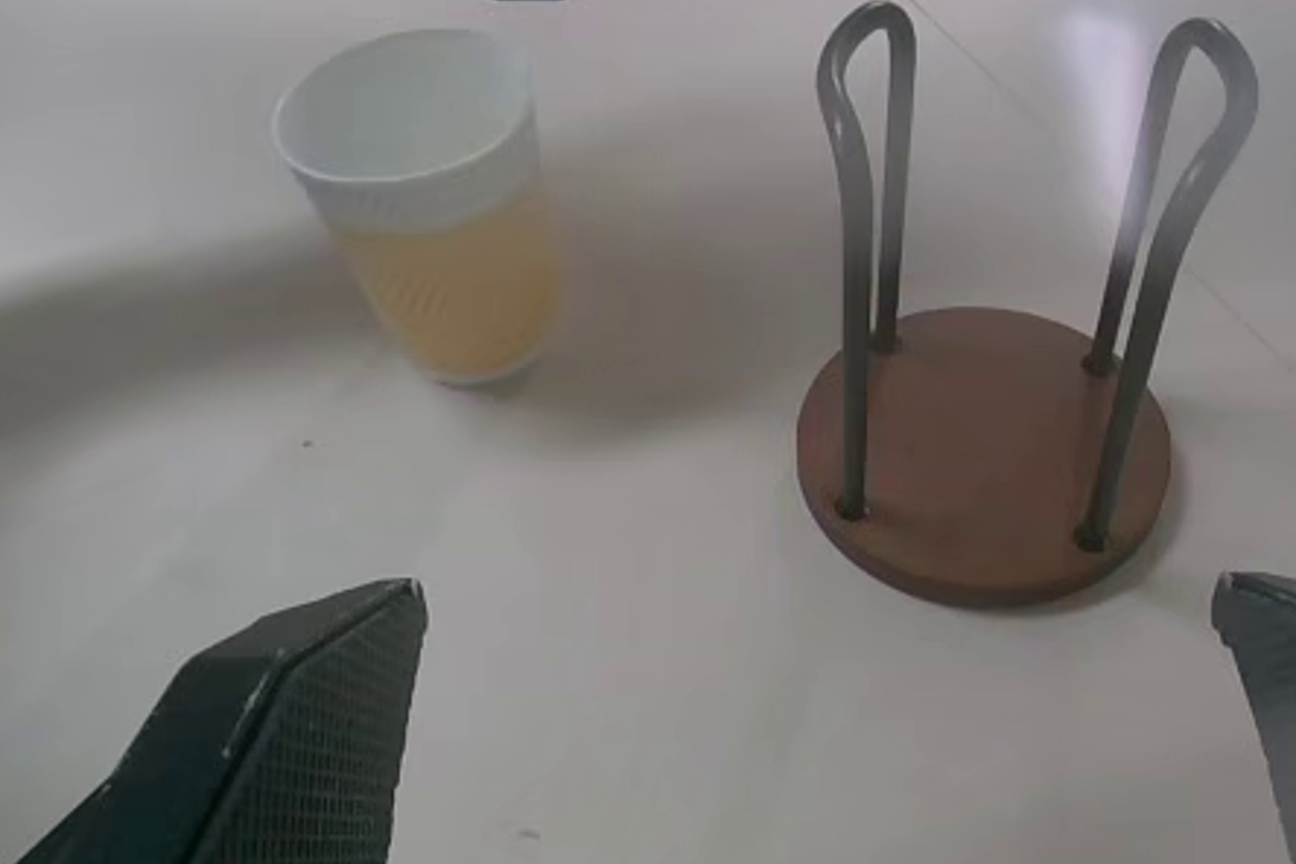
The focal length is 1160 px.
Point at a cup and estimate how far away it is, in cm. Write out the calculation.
Location: (407, 135)
Edges: (392, 37), (442, 381)
Span in pixels = sqrt((442 - 392)^2 + (381 - 37)^2) = 348 px
True span ≈ 10.1 cm
Distance from the camera = focal length * true span / span in pixels = 1160 * 10.1 / 348 = 33.7 cm
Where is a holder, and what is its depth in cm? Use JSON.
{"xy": [982, 462], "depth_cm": 32.2}
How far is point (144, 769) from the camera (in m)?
0.07
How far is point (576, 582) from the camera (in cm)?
31.8
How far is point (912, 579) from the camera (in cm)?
30.2
